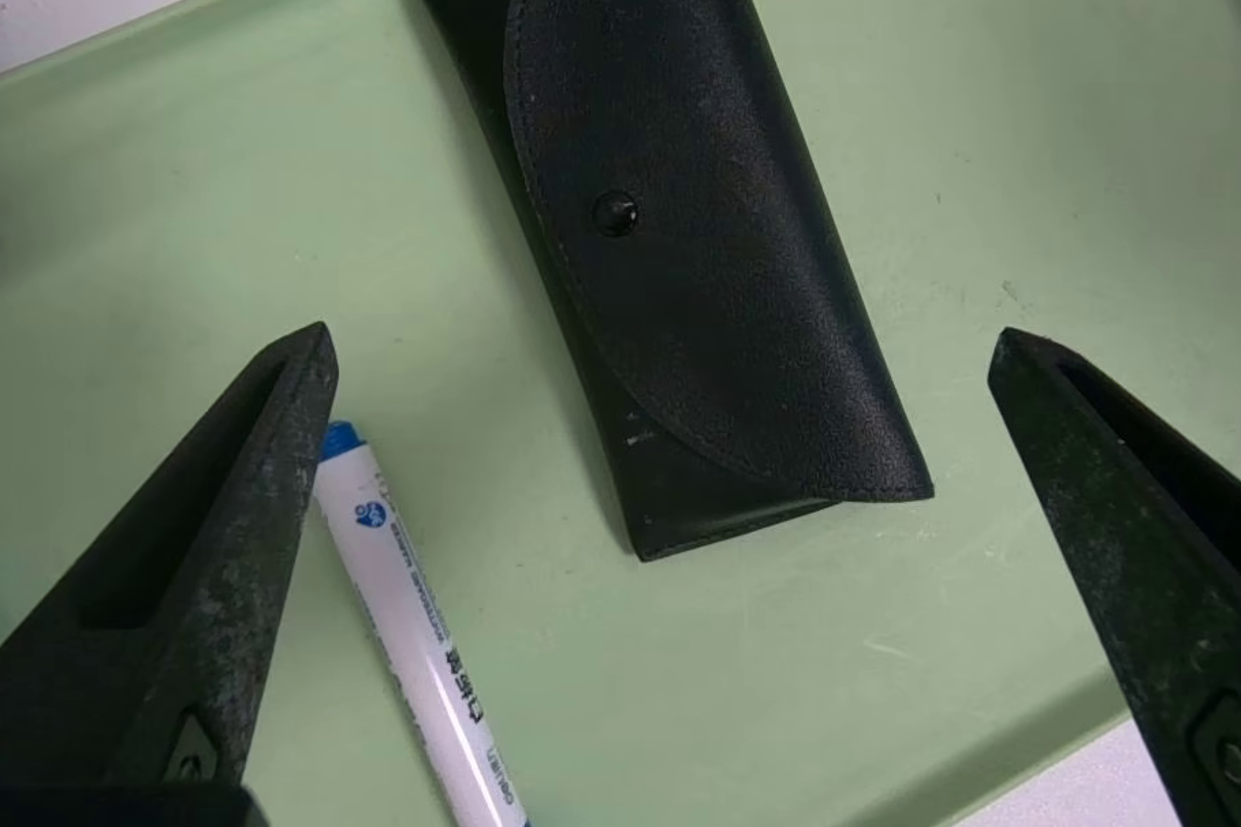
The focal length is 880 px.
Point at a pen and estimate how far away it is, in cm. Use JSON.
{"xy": [356, 503], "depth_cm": 20.5}
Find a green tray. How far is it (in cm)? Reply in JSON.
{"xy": [215, 185], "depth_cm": 22.1}
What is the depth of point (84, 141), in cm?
21.8
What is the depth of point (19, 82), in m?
0.210
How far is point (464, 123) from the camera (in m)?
0.229
